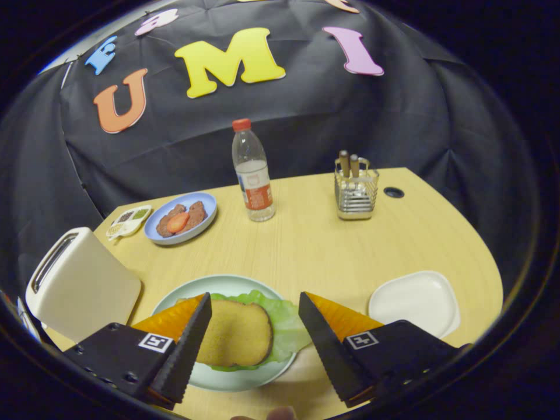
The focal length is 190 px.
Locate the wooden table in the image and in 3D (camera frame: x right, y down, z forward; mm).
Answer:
(321,245), at (74, 71, 324)

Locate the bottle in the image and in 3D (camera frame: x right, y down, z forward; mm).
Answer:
(252, 172), at (-49, -81, 343)

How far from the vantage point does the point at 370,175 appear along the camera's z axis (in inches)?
12.67

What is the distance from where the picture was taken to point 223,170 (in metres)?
0.682

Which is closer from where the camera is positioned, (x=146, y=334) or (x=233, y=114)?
(x=146, y=334)

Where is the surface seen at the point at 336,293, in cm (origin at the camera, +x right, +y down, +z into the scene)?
(8.4, 13.4, 23.3)

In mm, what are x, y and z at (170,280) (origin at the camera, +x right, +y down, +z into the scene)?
(-197, 149, 277)

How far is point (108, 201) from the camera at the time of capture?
2.139 feet

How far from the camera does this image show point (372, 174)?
1.044ft

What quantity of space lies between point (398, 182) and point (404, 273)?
34.1cm

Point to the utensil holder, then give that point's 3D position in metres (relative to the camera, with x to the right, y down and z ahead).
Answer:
(356, 195), at (0.153, -0.033, 0.351)

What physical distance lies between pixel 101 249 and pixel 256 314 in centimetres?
25.4

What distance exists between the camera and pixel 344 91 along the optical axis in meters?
0.509

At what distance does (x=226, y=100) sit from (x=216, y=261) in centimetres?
59.8

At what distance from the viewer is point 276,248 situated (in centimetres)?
33.2

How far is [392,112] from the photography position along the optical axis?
539 mm

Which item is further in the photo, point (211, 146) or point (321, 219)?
point (211, 146)

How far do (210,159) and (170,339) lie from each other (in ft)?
2.282

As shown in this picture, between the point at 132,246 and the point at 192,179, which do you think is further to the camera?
the point at 192,179

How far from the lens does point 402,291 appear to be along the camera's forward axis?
0.660 ft
